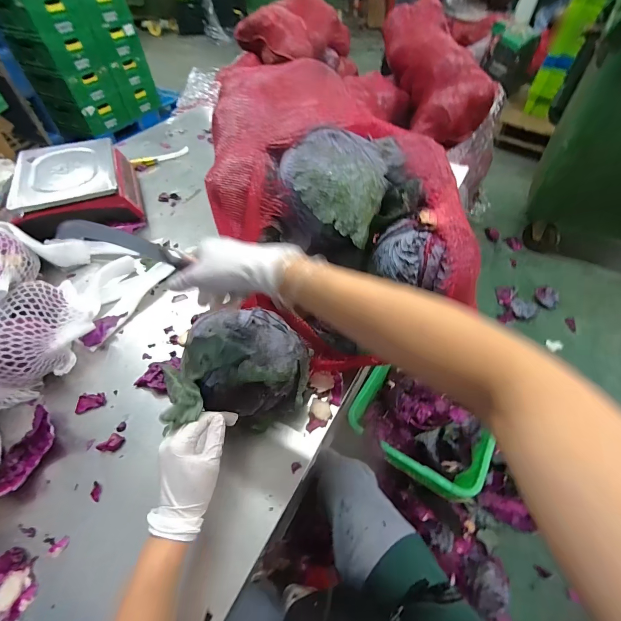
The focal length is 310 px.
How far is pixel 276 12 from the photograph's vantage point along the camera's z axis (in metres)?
1.520

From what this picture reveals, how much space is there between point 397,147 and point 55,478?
2.376ft

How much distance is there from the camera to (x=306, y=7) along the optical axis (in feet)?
5.148

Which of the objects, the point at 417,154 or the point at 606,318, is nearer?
the point at 417,154

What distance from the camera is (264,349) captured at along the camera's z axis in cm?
39.5

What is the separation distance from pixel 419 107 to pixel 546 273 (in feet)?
3.491

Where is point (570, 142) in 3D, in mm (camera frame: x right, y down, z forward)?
(1154, -748, 1392)

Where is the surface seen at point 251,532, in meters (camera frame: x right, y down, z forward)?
(-0.076, 0.286, 0.402)

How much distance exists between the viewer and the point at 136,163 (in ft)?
3.285

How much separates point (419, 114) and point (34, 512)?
173.7 cm

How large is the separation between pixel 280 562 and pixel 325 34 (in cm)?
222.1

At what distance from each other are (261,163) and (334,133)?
0.133 meters

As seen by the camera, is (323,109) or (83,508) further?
(323,109)

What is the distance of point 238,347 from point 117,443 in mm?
273

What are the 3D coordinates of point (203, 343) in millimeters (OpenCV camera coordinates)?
(-127, 39, 374)

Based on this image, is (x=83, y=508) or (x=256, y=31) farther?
(x=256, y=31)

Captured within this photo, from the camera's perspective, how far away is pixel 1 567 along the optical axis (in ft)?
1.266

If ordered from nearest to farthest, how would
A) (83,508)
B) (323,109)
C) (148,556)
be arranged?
(148,556)
(83,508)
(323,109)

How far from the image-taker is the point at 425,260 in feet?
1.442

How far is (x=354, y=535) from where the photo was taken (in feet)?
1.816

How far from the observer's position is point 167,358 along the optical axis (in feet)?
1.836

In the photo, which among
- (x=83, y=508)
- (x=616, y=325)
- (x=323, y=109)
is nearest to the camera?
(x=83, y=508)

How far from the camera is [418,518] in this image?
3.021 feet
